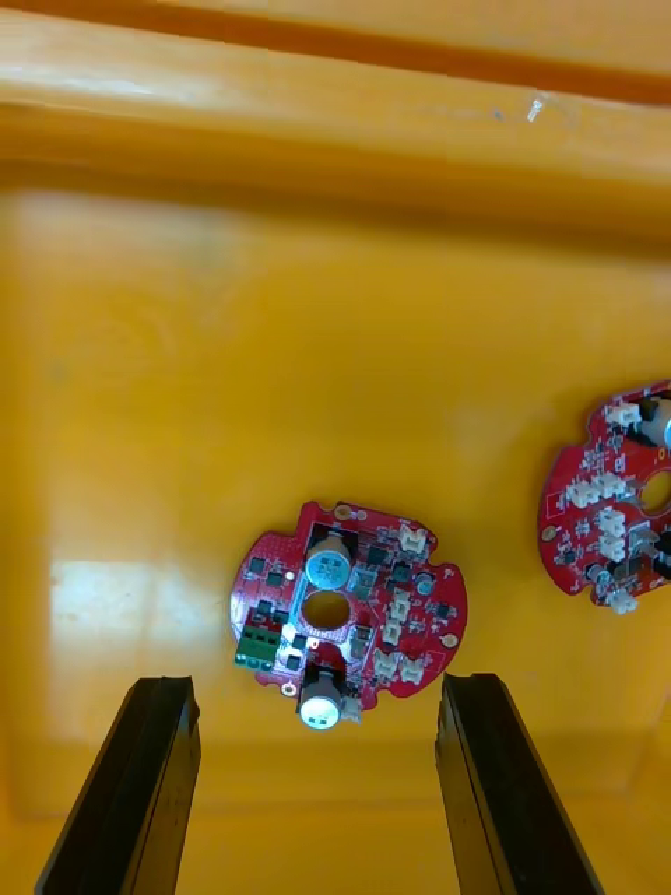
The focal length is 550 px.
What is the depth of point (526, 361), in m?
0.195
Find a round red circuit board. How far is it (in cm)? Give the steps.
Position in the image: (348, 603)
Opposite edges: (235, 578), (461, 635)
Size in pixels = sqrt((461 - 235)^2 + (635 - 578)^2) = 233 px
Real size: about 9.1 cm
Distance = focal length * real size / size in pixels = 550 * 9.1 / 233 = 21.5 cm
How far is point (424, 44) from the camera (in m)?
0.104
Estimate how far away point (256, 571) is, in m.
0.208
